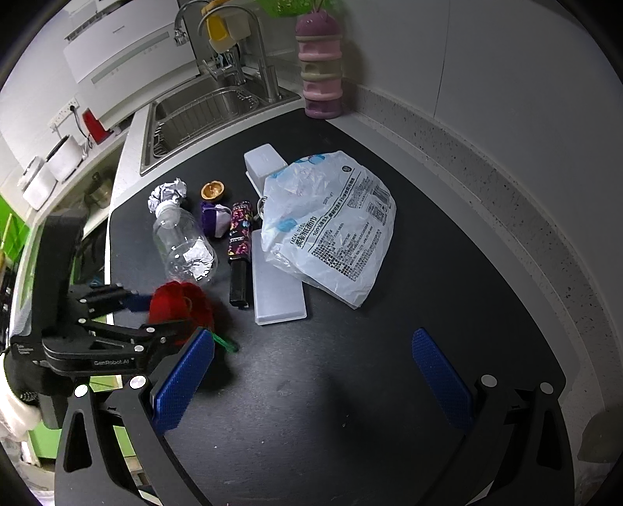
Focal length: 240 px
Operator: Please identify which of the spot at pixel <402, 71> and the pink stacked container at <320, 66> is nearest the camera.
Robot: the spot at pixel <402, 71>
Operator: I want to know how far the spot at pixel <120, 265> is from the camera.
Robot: 11.0 inches
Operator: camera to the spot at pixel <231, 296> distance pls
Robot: 8.7 inches
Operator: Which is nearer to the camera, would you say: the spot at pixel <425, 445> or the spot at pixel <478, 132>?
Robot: the spot at pixel <425, 445>
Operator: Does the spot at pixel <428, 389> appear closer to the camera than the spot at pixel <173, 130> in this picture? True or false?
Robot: true
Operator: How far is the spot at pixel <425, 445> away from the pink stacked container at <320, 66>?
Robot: 20.3 inches
